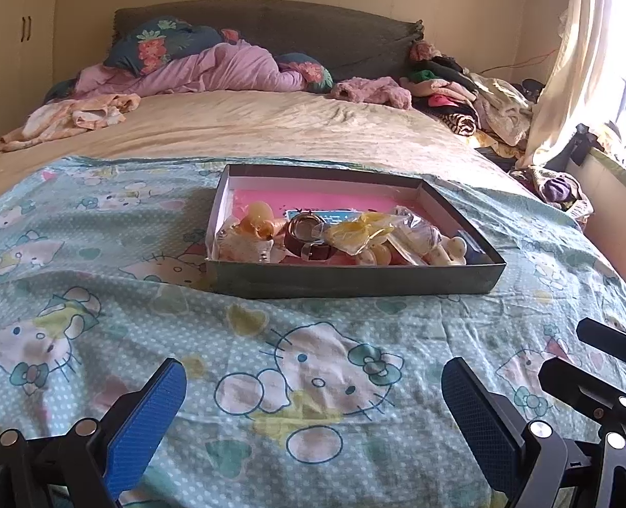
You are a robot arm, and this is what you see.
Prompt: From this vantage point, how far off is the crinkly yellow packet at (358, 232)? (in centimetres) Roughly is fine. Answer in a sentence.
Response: The range from the camera to the crinkly yellow packet at (358, 232) is 28 centimetres.

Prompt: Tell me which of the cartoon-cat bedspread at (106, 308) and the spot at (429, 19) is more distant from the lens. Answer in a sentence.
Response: Checking the cartoon-cat bedspread at (106, 308) against the spot at (429, 19), the farther from the camera turns out to be the spot at (429, 19).

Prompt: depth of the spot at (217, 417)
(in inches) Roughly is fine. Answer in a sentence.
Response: Along the camera's viewing axis, the spot at (217, 417) is 7 inches out.

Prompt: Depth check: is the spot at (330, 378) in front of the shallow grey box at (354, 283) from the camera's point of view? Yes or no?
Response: yes

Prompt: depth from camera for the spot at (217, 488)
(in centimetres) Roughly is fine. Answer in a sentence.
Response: Relative to the camera, the spot at (217, 488) sits at a depth of 14 centimetres.

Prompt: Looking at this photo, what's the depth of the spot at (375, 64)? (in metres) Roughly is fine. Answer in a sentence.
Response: Seen from the camera, the spot at (375, 64) lies at a depth of 1.82 metres.

